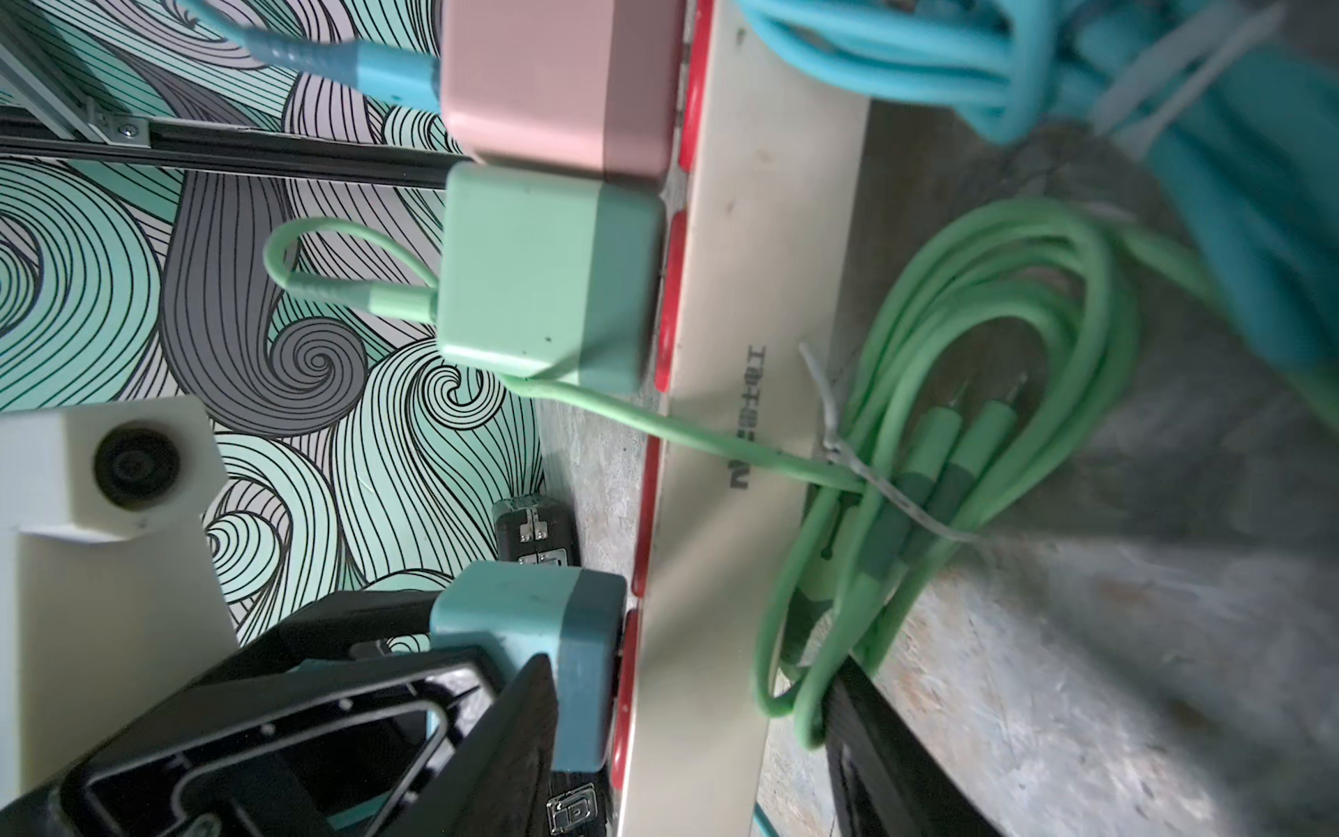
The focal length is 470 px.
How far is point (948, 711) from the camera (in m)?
0.110
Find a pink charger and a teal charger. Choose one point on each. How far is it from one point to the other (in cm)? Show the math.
Pink charger: pixel (560, 77), depth ≈ 8.5 cm
Teal charger: pixel (537, 303), depth ≈ 9.6 cm
Difference in the image plane ≈ 3.7 cm
Depth difference = 9.6 − 8.5 = 1.1 cm
Total distance = √(difference in the image plane² + depth difference²) = √(3.7² + 1.1²) = 3.9 cm
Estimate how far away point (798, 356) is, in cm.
8.7
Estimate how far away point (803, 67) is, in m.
0.071
